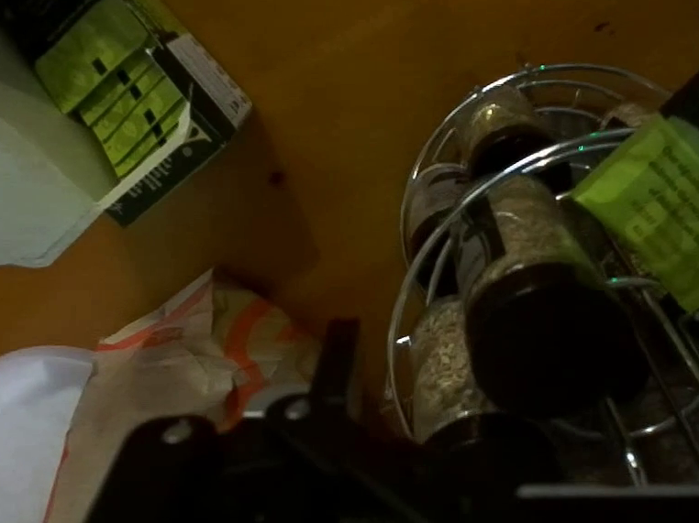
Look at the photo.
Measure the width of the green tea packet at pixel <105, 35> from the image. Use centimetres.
about 2.9 centimetres
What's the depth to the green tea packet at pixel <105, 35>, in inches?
about 12.9 inches
